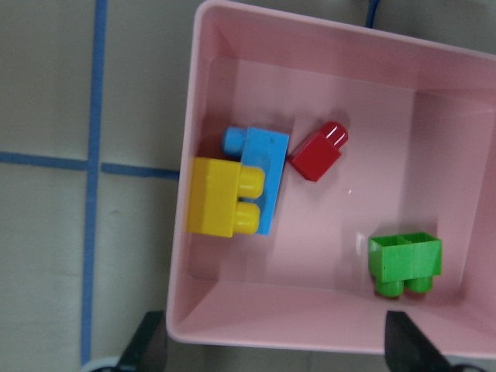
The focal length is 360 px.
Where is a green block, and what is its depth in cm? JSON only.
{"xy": [407, 259], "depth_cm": 35.8}
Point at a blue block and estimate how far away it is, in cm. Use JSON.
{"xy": [260, 147], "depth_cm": 32.9}
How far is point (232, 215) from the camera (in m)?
0.309
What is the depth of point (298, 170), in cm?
35.3
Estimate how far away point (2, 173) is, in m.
0.334
